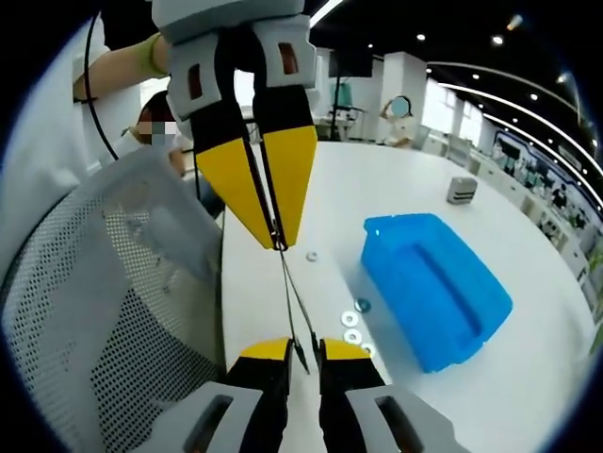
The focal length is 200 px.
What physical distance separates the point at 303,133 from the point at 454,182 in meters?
0.475

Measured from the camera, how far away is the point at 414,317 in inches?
5.51

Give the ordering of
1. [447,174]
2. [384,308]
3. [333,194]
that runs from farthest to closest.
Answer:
[447,174] → [333,194] → [384,308]

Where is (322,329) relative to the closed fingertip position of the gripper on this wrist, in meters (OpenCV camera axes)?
(0.012, 0.014, 0.036)

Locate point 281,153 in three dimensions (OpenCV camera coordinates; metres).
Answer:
(-0.008, -0.032, 0.066)

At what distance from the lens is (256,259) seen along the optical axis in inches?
8.82

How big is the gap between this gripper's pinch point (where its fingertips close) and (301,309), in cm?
5.1

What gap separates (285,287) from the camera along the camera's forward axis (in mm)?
195

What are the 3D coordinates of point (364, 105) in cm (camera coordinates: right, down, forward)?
(135.2, -310.2, 357.5)

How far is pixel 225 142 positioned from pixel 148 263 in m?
0.145

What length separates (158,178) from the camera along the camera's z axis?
0.175 meters

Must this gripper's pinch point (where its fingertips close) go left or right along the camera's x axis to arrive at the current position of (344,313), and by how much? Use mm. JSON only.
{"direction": "right", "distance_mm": 33}

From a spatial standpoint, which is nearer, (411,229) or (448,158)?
(411,229)

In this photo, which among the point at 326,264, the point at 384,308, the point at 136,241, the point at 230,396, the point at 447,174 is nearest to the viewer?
the point at 230,396

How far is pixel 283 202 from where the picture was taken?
72mm

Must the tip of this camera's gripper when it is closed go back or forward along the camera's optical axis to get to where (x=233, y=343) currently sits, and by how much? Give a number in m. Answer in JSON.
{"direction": "forward", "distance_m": 0.020}

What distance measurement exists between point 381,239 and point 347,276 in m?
0.057

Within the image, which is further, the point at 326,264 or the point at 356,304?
the point at 326,264

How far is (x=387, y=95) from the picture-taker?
9.711ft

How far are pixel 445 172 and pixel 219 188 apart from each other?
2.831ft

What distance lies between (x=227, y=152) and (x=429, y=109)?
18.612ft

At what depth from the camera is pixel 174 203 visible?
194 millimetres

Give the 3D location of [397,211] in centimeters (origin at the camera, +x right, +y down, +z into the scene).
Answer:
(16.6, -5.5, 32.6)

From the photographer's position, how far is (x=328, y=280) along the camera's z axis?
0.671 ft

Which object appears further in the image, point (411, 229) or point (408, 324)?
point (411, 229)

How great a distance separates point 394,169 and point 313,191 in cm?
32.1

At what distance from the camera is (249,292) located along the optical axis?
188 millimetres
